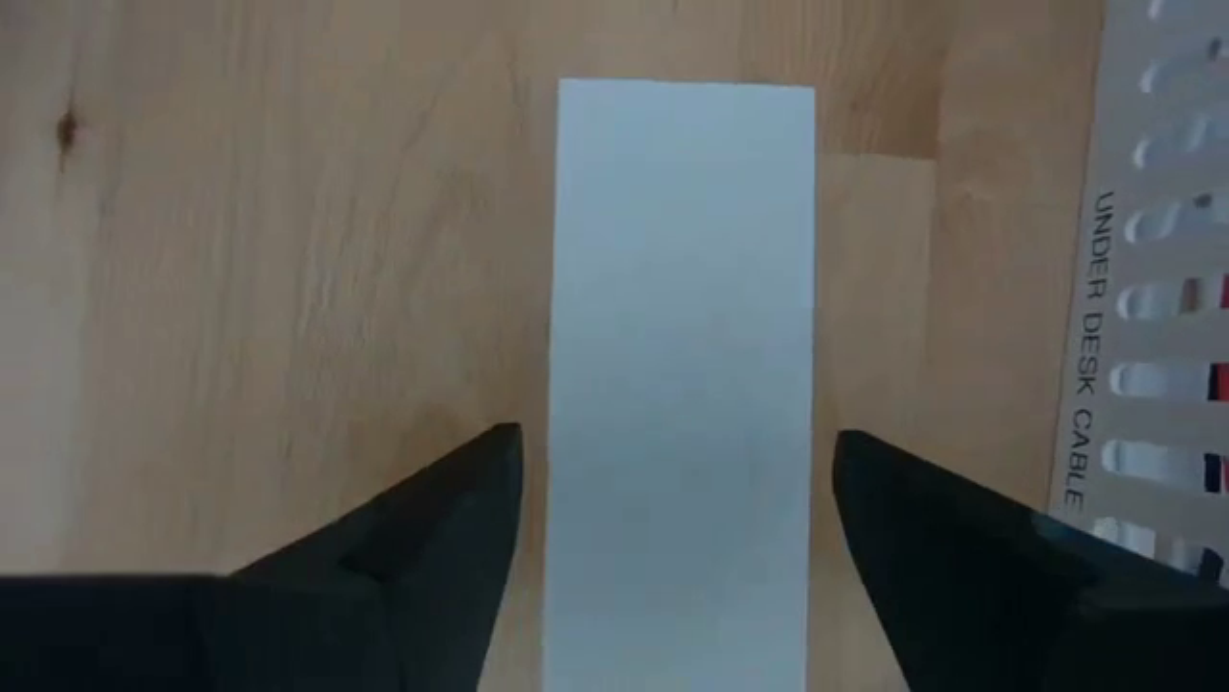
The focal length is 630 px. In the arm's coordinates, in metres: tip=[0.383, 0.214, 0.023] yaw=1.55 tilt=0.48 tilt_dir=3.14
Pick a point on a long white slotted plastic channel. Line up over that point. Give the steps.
Long white slotted plastic channel: at (1141, 444)
Where the gripper would land: (670, 449)
Error right in the image: about 0.084 m
Error up in the image: about 0.001 m
Image right, in the arm's axes = (cos(yaw), sin(yaw)) = (cos(1.55), sin(1.55)) = (0.021, 1.000)
Image up, in the arm's axes = (-sin(yaw), cos(yaw)) = (-1.000, 0.021)
Move = error right * image right + error up * image up = 0.084 * (0.021, 1.000) + 0.001 * (-1.000, 0.021) = (0.001, 0.084) m
New position = tip + move = (0.383, 0.214) + (0.001, 0.084) = (0.384, 0.298) m
Length of the move = sqrt(0.001^2 + 0.084^2) = 0.084 m
Already lined up (within 0.02 m)? 0.084 >= 0.02, so no
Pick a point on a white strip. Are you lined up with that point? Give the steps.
White strip: at (684, 204)
Where the gripper would land: (670, 449)
Error right in the image: about 0.003 m
Error up in the image: about 0.051 m
Image right, in the arm's axes = (cos(yaw), sin(yaw)) = (cos(1.55), sin(1.55)) = (0.021, 1.000)
Image up, in the arm's axes = (-sin(yaw), cos(yaw)) = (-1.000, 0.021)
Move = error right * image right + error up * image up = 0.003 * (0.021, 1.000) + 0.051 * (-1.000, 0.021) = (-0.051, 0.004) m
New position = tip + move = (0.383, 0.214) + (-0.051, 0.004) = (0.332, 0.218) m
Length of the move = sqrt((-0.051)^2 + 0.004^2) = 0.051 m
Lined up (within 0.02 m)? 0.051 >= 0.02, so no
